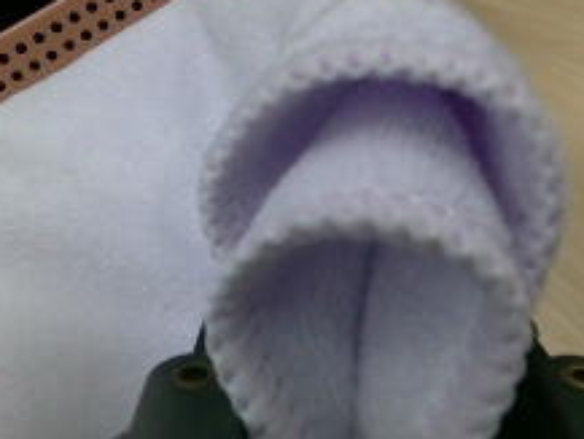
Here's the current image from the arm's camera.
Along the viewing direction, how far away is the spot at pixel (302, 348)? 0.076 m.
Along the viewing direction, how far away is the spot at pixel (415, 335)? 0.073 m.
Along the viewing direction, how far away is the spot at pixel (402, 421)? 0.071 m.
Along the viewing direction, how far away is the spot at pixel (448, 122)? 0.066 m.
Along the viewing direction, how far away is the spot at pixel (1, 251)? 0.139 m.
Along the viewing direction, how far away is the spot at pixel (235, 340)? 0.067 m.
